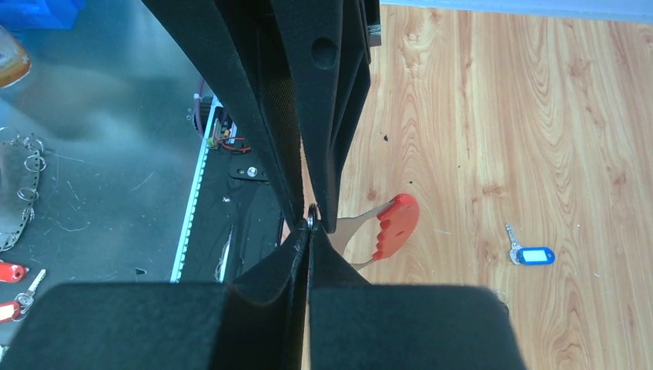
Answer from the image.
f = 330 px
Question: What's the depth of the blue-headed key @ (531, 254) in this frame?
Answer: 16.7 inches

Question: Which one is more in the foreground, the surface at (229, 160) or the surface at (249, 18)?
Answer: the surface at (249, 18)

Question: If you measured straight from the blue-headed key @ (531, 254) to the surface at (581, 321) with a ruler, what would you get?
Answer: 3.7 inches

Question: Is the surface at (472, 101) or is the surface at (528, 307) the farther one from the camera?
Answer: the surface at (472, 101)

